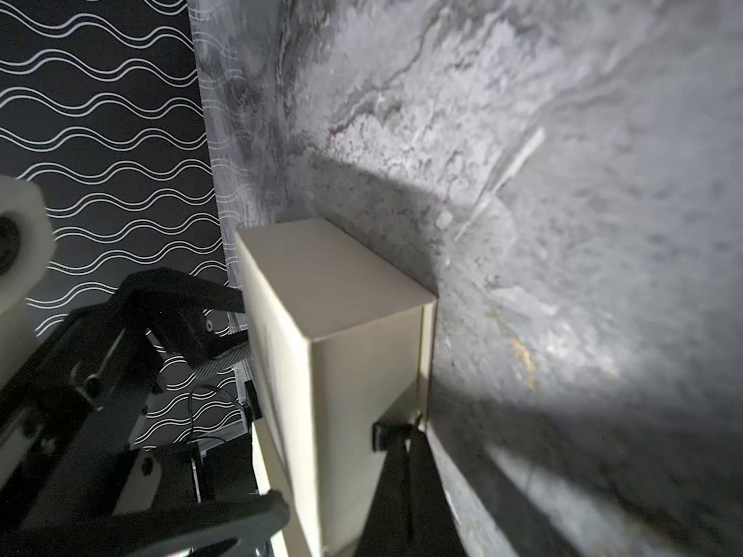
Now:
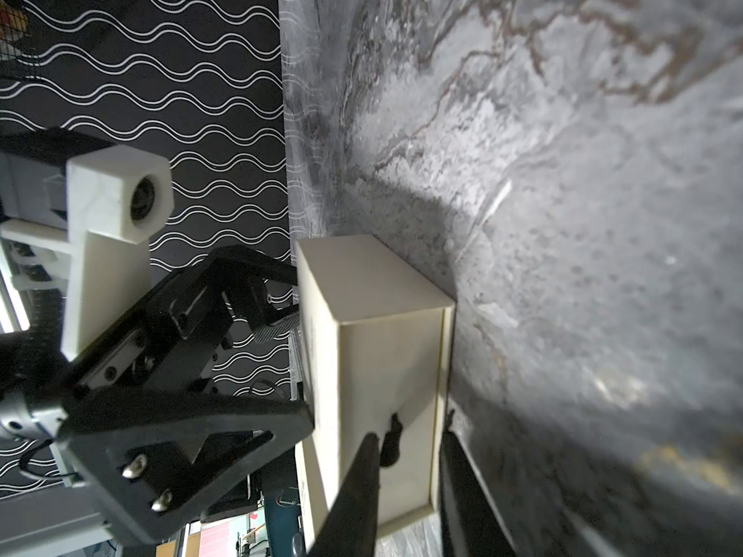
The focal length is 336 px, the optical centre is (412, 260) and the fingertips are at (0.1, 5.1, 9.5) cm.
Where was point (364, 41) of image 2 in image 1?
out of view
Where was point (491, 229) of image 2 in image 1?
[512, 194]
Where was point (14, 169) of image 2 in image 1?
out of view
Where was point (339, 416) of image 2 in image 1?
[314, 442]
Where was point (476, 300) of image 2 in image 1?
[489, 285]
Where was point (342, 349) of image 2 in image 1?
[314, 369]
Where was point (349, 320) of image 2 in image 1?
[322, 335]
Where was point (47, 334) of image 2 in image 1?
out of view
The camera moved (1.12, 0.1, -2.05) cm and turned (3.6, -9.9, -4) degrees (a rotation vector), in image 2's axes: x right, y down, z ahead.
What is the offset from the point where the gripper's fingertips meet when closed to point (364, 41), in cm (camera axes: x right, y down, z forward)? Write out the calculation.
Match in image 1: out of view, so can't triangulate
Estimated depth ≈ 15.1 cm
Right of the camera ≈ -2.1 cm
Down from the camera ≈ -9.2 cm
From the fingertips = (right, down, depth) - fingertips = (-2.1, -9.2, 15.1) - (0.1, 5.1, 9.5) = (-2.2, -14.3, 5.6) cm
Is that point where the fingertips would close? no
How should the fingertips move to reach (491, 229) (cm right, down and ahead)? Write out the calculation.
Match in image 1: (512, 194)
Lens distortion: small
Without the rotation = (512, 194) rotated by (-3.6, 9.9, 4) degrees = (582, 221)
Disparity in x = 582 - 491 = 91 px
Pixels from centre = 582 - 412 = 170 px
Depth = (focal length × move right - pixels from centre × move ahead) / disparity = (336 × 1.12 - 170 × (-2.05)) / 91 = (376.32 - (-348.5)) / 91 = 724.82 / 91 = 8.0 cm
Right of the camera = (x - centre x) × depth / focal length = (491 - 412) × 8.0 / 336 = 1.9 cm
Down from the camera = (y - centre y) × depth / focal length = (229 - 260) × 8.0 / 336 = -0.7 cm
From the fingertips = (right, down, depth) - fingertips = (1.9, -0.7, 8.0) - (0.1, 5.1, 9.5) = (1.8, -5.8, -1.5) cm
Is that point where the fingertips would close? no
